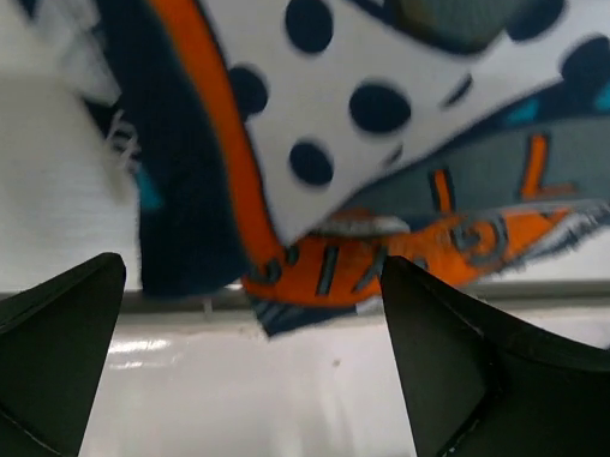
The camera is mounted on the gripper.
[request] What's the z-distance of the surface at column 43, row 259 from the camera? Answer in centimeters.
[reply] 16.1 centimeters
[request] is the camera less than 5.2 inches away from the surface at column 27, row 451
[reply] Yes
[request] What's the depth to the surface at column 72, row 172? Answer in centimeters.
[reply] 13.1 centimeters
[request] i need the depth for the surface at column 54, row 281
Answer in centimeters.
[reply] 11.1 centimeters
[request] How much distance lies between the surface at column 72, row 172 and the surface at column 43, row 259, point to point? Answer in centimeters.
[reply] 4.8 centimeters
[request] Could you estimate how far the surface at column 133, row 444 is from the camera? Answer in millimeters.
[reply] 340 millimeters
